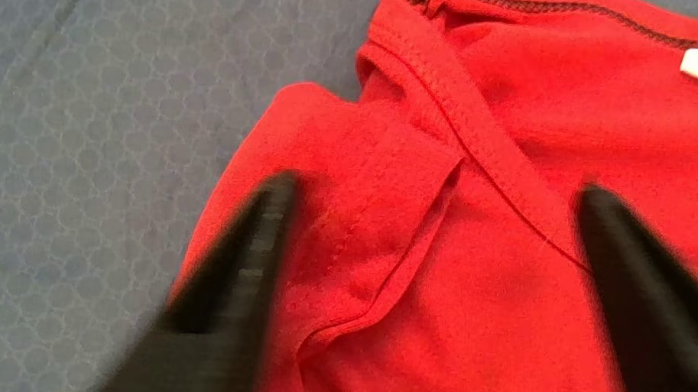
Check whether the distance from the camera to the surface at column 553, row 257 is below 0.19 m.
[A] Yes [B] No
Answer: A
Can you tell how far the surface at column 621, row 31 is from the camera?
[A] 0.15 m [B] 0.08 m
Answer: A
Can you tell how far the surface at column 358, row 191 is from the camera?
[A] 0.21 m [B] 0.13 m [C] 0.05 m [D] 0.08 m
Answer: B
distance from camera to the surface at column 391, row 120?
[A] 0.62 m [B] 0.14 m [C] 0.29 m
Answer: B
